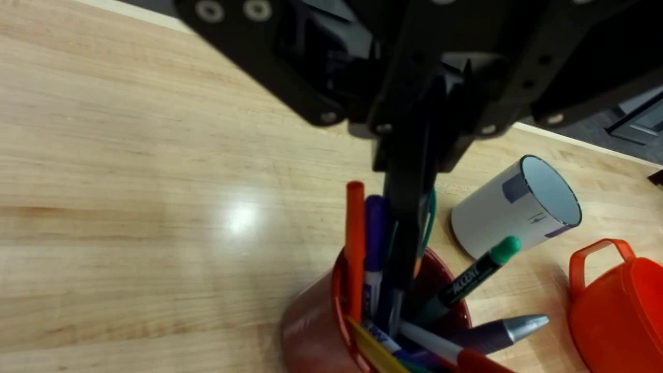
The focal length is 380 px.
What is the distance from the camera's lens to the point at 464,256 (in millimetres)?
378

